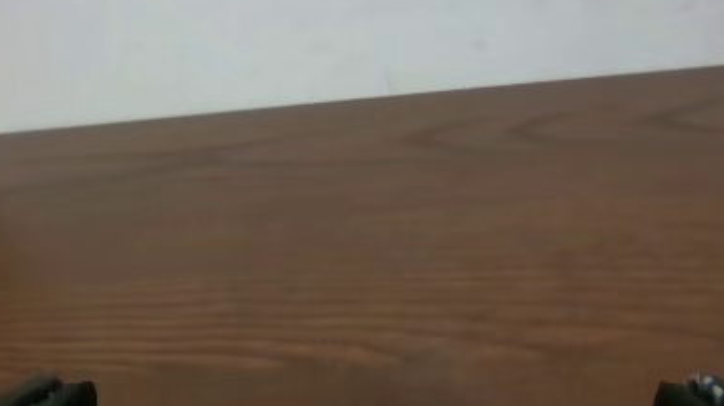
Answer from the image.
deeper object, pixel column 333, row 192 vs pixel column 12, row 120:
Pixel column 12, row 120.
